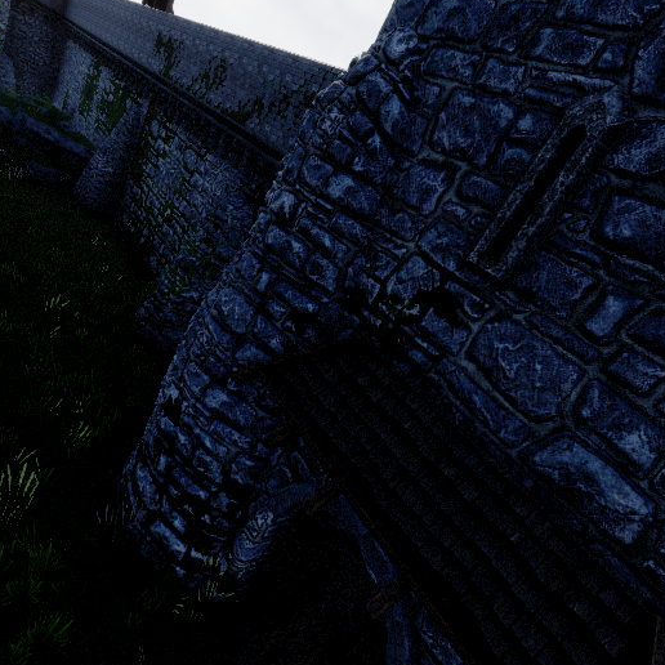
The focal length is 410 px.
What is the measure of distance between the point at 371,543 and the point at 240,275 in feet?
16.0

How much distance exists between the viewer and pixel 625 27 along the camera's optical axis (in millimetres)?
4462

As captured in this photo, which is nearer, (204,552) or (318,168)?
(318,168)

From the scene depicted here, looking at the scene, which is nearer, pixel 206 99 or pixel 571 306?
pixel 571 306

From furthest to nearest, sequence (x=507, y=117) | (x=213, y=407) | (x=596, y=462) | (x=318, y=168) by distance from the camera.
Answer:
(x=213, y=407) → (x=318, y=168) → (x=507, y=117) → (x=596, y=462)

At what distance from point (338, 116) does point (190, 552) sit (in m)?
8.24

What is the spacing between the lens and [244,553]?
7.36m

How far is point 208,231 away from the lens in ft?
46.0

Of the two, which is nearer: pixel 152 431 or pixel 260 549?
pixel 260 549

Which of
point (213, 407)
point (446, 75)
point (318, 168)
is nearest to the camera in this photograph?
point (446, 75)

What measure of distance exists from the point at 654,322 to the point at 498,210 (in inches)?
79.4

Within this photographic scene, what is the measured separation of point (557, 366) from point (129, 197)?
23593 millimetres

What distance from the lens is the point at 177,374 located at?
7.81 meters

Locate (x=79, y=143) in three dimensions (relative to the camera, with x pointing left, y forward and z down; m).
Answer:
(14.74, 23.98, -10.87)

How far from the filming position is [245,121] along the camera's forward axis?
1414 cm

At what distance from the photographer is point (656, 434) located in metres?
3.83

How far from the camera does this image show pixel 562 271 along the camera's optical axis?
4547 millimetres

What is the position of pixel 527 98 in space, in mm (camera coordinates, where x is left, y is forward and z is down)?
(-2255, 5051, -2707)

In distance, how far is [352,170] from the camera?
6.37 m

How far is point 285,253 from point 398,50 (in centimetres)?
332

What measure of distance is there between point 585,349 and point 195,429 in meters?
6.23

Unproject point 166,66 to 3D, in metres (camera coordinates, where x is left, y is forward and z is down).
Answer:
(7.62, 19.24, -12.08)

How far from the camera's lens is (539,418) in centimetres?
450
